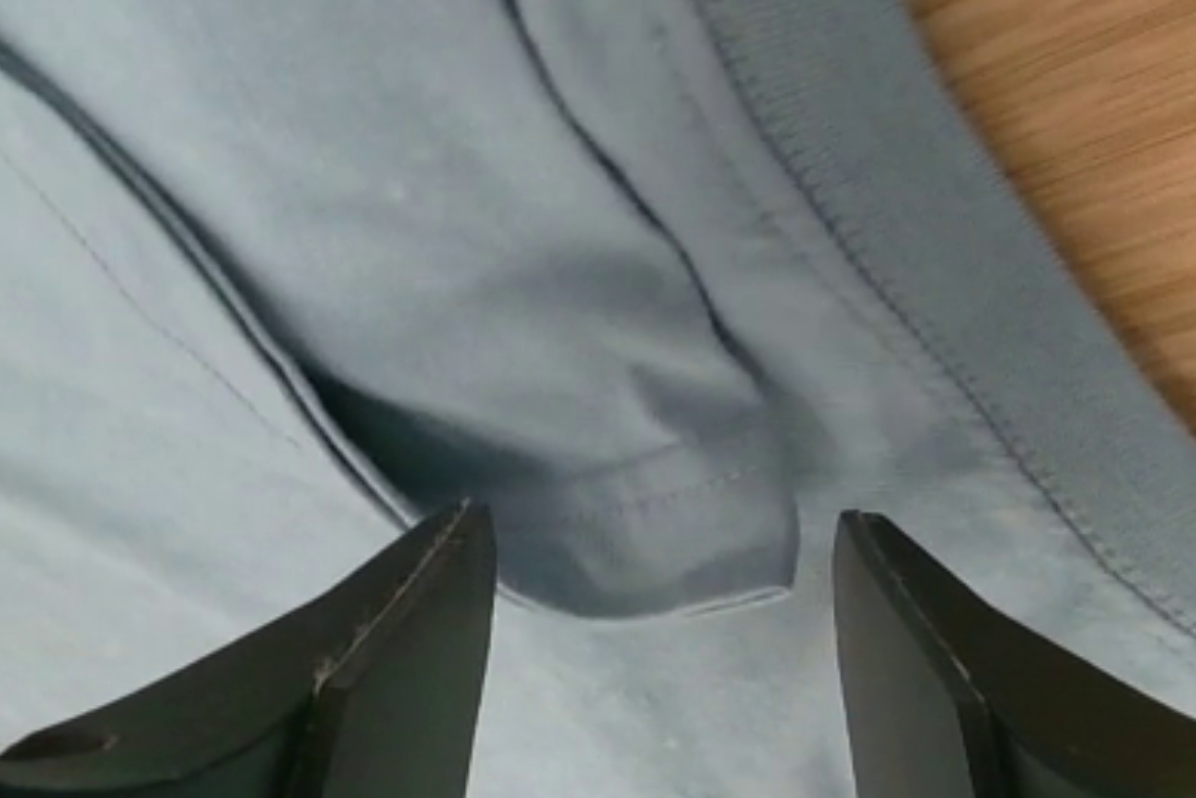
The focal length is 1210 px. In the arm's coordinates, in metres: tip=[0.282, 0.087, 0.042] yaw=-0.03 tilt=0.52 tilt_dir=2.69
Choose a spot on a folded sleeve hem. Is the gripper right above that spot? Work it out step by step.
Folded sleeve hem: at (660, 526)
Where the gripper would land: (732, 430)
Offset right in the picture ≈ -0.008 m
Offset up in the picture ≈ -0.017 m
Picture right, in the arm's axes = (cos(yaw), sin(yaw)) = (cos(-0.03), sin(-0.03)) = (1.000, -0.030)
Picture up, in the arm's axes = (-sin(yaw), cos(yaw)) = (0.030, 1.000)
Move = offset right · picture right + offset up · picture up = -0.008 · (1.000, -0.030) + (-0.017) · (0.030, 1.000) = (-0.009, -0.017) m
Goal = tip + move = (0.282, 0.087) + (-0.009, -0.017) = (0.273, 0.070) m
Distance to move = √((-0.009)² + (-0.017)²) = 0.019 m
Lined up (within 0.02 m)? 0.019 < 0.02, so yes
